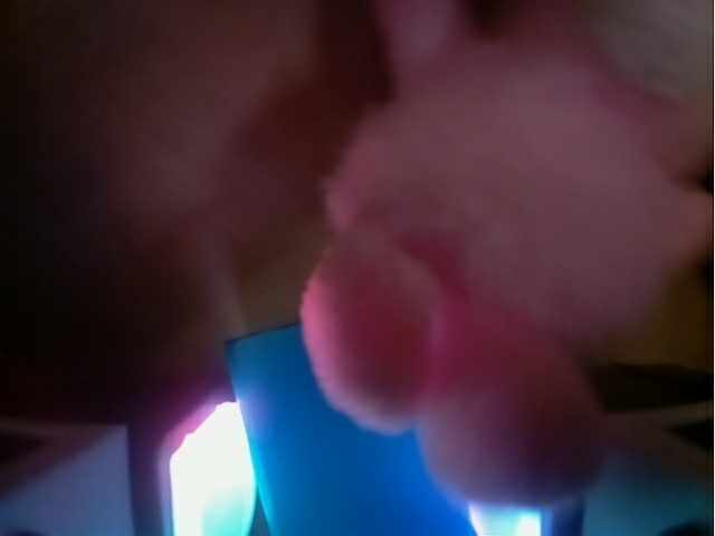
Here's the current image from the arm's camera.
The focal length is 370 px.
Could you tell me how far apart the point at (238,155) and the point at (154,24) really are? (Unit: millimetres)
They're about 23 millimetres apart.

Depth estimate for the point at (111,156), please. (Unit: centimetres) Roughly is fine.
It's about 6 centimetres away.

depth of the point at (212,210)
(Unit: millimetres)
The point at (212,210) sits about 66 millimetres away.

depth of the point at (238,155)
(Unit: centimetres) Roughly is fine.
I'd say 6 centimetres.

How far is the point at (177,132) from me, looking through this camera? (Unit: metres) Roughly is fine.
0.06 metres.

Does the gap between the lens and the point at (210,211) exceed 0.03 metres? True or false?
True

